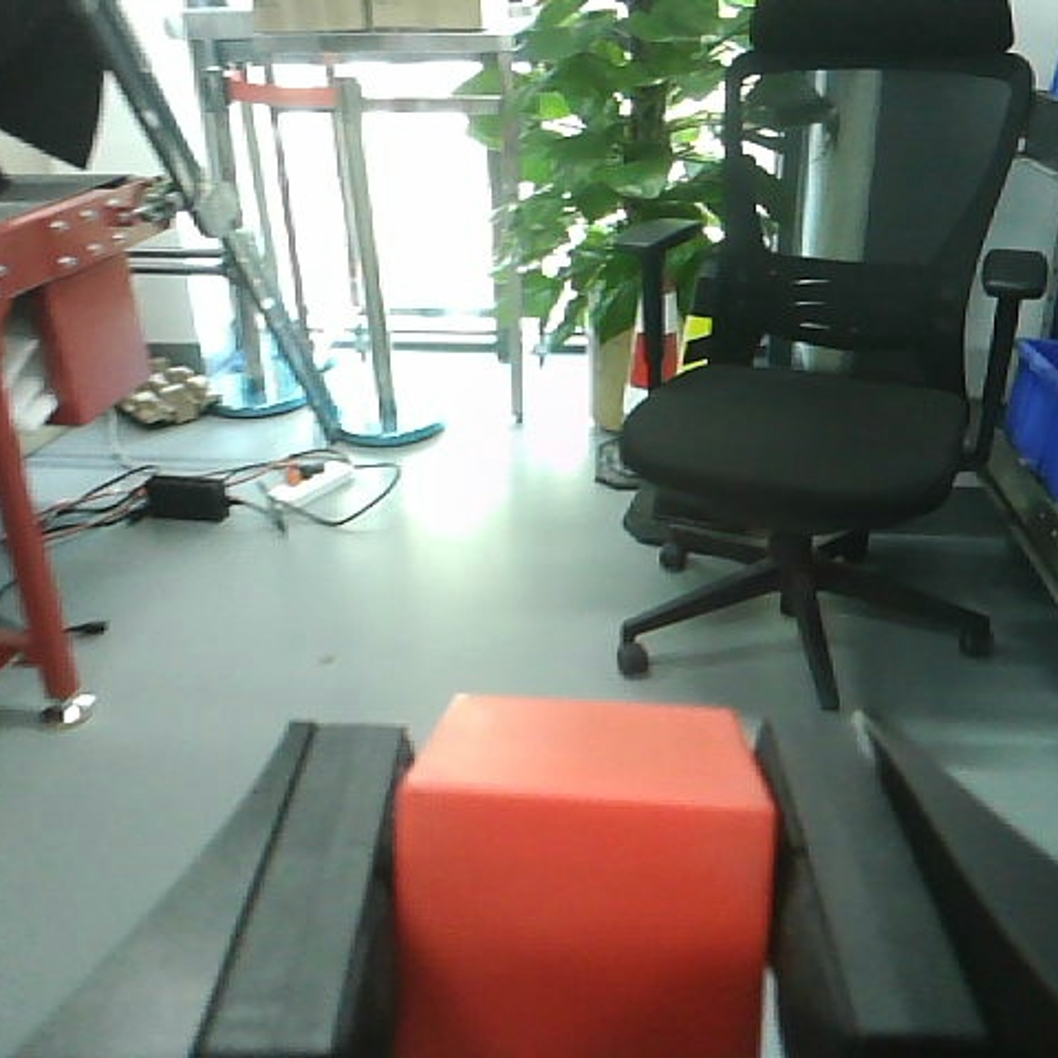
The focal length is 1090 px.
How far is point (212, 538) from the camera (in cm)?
229.5
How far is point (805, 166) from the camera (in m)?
1.977
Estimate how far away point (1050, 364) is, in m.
1.661
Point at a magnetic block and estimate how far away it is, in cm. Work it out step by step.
Location: (583, 843)
Opposite edges: (395, 877), (772, 877)
Size in the image = 772 - 395 = 377 px
Real size ≈ 3.0 cm
Distance = focal length * real size / size in the image = 1090 * 3.0 / 377 = 8.7 cm
